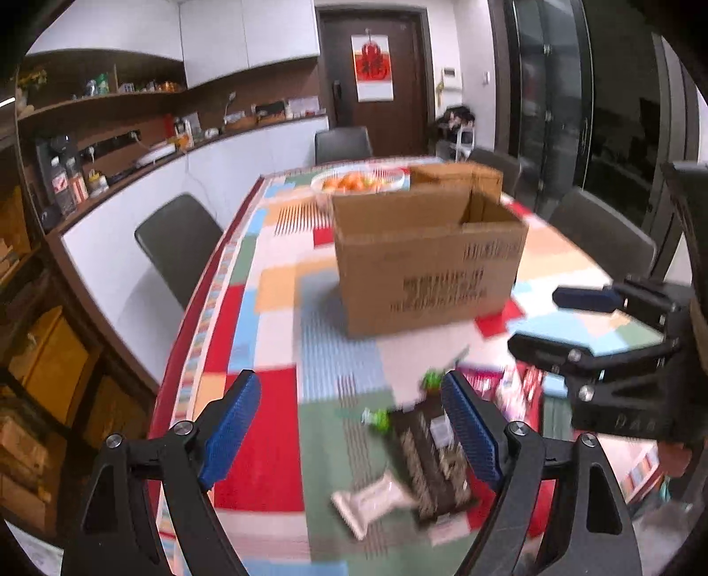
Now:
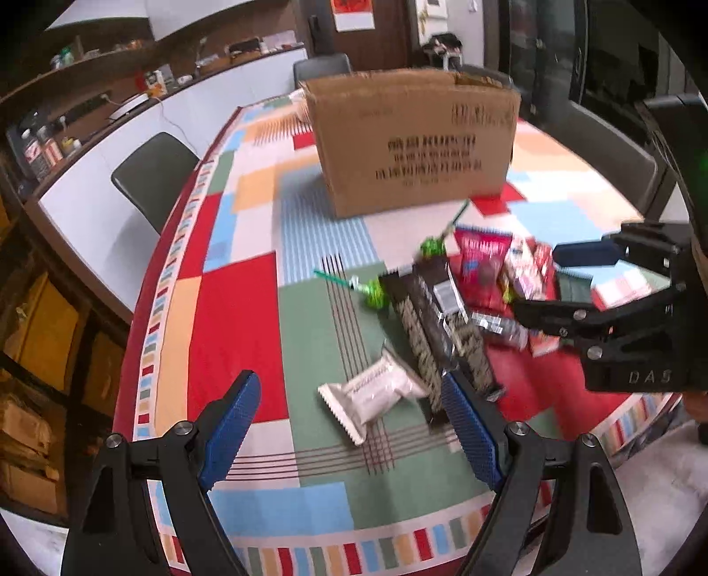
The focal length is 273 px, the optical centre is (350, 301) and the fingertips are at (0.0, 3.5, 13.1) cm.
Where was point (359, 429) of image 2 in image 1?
[361, 528]
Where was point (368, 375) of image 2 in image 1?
[372, 489]
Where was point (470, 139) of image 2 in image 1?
[478, 272]
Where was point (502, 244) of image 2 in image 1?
[494, 379]
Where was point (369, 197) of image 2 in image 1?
[382, 322]
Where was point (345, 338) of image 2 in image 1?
[355, 457]
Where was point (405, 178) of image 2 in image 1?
[416, 310]
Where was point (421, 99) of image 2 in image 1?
[437, 244]
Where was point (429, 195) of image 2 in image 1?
[436, 320]
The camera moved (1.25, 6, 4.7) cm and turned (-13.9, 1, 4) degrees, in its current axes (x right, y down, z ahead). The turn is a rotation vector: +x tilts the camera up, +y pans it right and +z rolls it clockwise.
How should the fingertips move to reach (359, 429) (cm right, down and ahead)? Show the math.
Same point in image 1: (361, 528)
Lens distortion: too large to triangulate
Depth by eye ≈ 16.9 cm
Right of the camera ≈ 0.6 cm
Down from the camera ≈ 8.6 cm
Offset = (right, down, depth) - fingertips = (0.6, 8.6, 16.9) - (0.0, 3.5, 13.1) = (0.6, 5.1, 3.8) cm
Between the fingers? no
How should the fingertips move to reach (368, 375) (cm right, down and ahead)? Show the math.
Same point in image 1: (372, 489)
Lens distortion: too large to triangulate
Depth by eye ≈ 17.8 cm
Right of the camera ≈ 1.2 cm
Down from the camera ≈ 5.0 cm
Offset = (right, down, depth) - fingertips = (1.2, 5.0, 17.8) - (0.0, 3.5, 13.1) = (1.2, 1.5, 4.7) cm
Between the fingers? no
